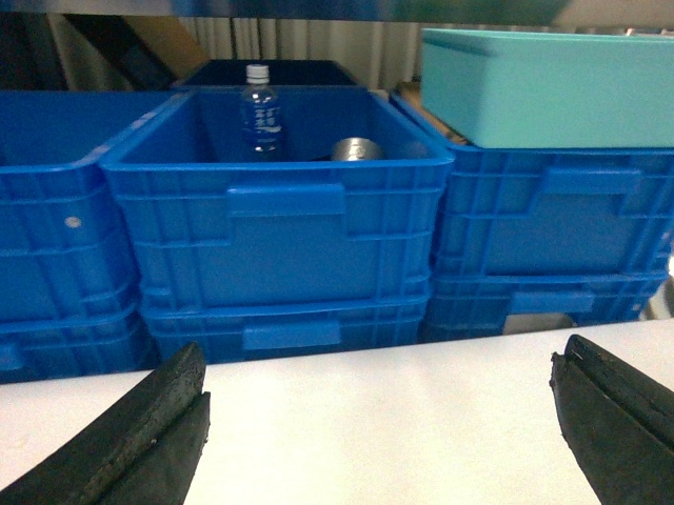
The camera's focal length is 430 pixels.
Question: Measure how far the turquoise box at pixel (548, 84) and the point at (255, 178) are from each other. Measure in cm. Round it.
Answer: 29 centimetres

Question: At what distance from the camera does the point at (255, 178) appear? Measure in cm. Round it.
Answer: 37 centimetres

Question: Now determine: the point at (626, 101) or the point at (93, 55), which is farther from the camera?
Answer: the point at (93, 55)

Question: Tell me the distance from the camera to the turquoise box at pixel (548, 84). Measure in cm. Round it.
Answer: 40 centimetres

